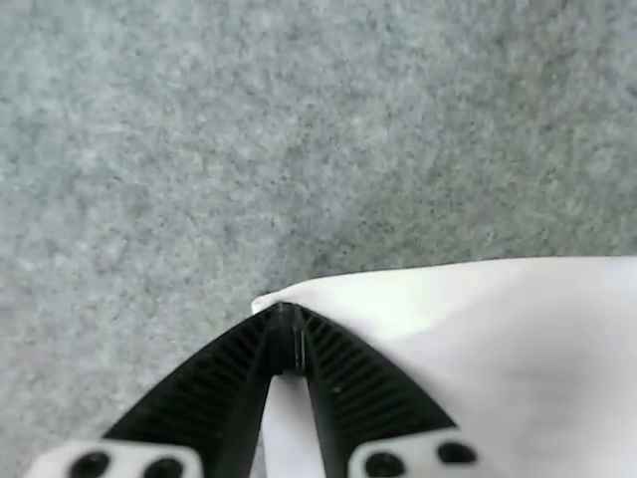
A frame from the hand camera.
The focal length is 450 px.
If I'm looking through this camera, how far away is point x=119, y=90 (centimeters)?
Approx. 11.4 centimeters.
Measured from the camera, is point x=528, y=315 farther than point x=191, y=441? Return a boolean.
True
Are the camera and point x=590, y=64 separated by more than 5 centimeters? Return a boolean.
True
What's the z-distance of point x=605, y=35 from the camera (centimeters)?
Approx. 11.0 centimeters.
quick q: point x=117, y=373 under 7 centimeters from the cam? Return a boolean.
False
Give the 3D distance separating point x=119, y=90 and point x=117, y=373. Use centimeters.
Approx. 7.5 centimeters.
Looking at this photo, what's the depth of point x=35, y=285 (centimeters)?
Approx. 12.1 centimeters.
